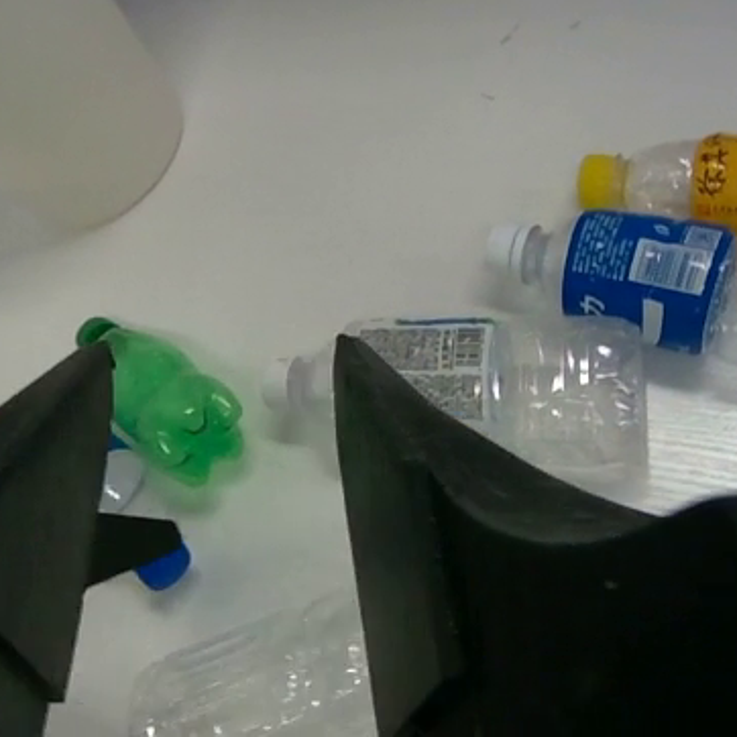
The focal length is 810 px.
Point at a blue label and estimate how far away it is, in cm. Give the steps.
Pixel: (646, 269)
Edge pixels: (636, 323), (655, 219)
Apparent size = sqrt((655 - 636)**2 + (323 - 219)**2) = 106 px
Physical size ~ 5.0 cm
Distance = focal length * physical size / apparent size = 810 * 5.0 / 106 = 38.2 cm
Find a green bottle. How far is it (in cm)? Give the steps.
Pixel: (176, 412)
Edge pixels: (120, 436), (187, 359)
Apparent size = sqrt((187 - 120)**2 + (436 - 359)**2) = 102 px
Physical size ~ 6.0 cm
Distance = focal length * physical size / apparent size = 810 * 6.0 / 102 = 47.6 cm
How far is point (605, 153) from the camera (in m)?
0.478
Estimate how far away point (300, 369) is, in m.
0.444
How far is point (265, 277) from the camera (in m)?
0.541
